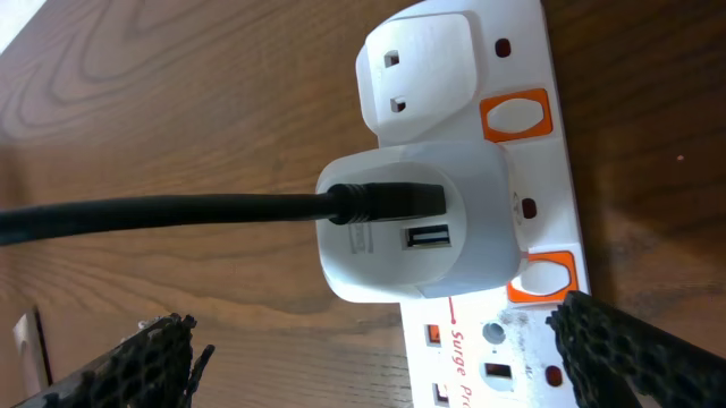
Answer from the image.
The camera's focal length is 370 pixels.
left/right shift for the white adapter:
1.5 cm to the right
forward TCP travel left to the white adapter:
2.3 cm
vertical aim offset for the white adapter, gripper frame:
1.4 cm up
